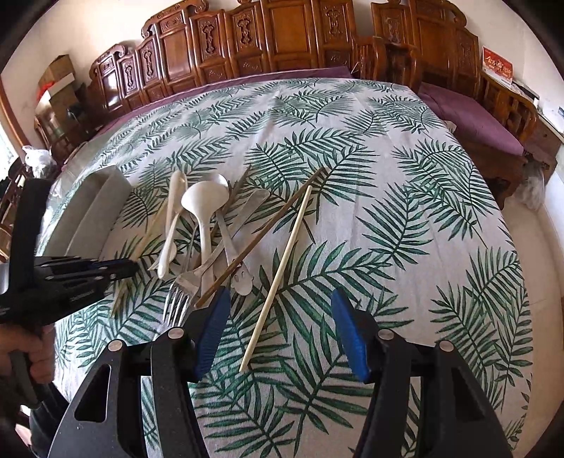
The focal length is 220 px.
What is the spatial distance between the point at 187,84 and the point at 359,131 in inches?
51.05

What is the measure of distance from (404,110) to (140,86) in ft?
5.40

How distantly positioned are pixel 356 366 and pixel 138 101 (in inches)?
71.74

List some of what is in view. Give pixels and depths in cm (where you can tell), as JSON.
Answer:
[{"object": "bench", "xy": [470, 120]}, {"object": "dark chopstick", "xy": [261, 236], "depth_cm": 20.1}]

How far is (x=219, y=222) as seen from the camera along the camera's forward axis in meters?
0.22

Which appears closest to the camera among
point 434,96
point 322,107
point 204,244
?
point 204,244

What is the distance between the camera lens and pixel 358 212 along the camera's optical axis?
0.693 ft

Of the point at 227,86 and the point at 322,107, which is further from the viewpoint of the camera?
the point at 227,86

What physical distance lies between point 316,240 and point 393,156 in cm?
17.3

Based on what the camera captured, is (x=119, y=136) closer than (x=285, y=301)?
No

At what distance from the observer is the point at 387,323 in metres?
0.15

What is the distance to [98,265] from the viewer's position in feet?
0.52

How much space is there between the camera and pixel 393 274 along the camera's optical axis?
0.559 ft

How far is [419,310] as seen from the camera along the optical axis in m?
0.15

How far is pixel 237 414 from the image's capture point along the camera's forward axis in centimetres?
12.4

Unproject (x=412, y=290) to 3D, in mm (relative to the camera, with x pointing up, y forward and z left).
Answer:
(-46, 159, -114)

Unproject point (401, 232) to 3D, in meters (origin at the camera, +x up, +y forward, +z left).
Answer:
(0.005, 0.191, -0.120)

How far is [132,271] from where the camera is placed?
0.20 m
